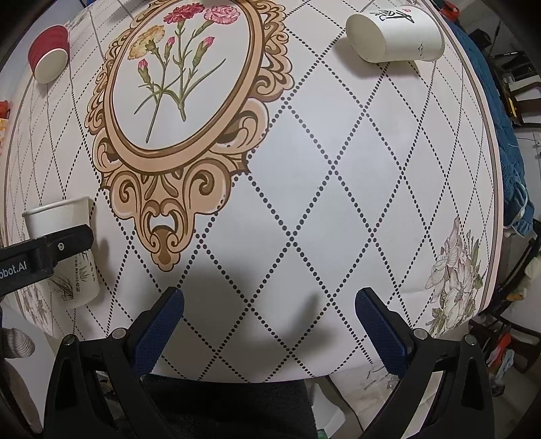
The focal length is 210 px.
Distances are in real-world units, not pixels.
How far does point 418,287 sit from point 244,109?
0.228 metres

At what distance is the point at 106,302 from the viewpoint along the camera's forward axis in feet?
0.513

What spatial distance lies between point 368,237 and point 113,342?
178 millimetres

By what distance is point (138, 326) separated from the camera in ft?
0.227

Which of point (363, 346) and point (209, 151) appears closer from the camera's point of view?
point (209, 151)

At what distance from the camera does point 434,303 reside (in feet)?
0.550

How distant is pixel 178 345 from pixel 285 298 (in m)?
0.115

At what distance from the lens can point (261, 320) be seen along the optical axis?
0.530 feet

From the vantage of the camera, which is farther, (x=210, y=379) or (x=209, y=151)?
(x=210, y=379)

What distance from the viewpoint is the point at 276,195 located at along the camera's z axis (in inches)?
5.91

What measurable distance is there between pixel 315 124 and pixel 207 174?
0.092 m

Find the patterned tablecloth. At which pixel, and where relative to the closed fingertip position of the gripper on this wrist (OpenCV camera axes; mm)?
(338, 168), offset (53, -83, 20)

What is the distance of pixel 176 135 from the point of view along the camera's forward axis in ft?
0.464

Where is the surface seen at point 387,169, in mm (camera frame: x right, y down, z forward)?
(101, -51, 150)

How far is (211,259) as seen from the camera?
0.154 meters

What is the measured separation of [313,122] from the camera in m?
0.144

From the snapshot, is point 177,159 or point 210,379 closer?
point 177,159

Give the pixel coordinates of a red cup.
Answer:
[48,54]

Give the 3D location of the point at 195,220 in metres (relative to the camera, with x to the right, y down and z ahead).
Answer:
(-0.055, -0.007, 0.151)
